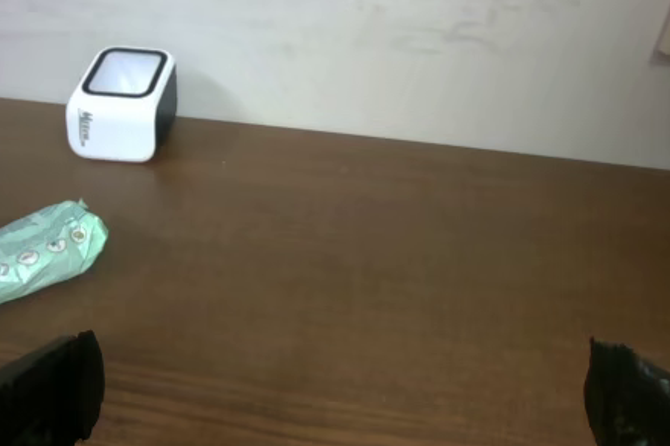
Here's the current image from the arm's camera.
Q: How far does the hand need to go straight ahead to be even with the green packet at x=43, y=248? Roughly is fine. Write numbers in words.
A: twenty-one centimetres
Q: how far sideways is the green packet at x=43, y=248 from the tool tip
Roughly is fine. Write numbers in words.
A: twenty centimetres left
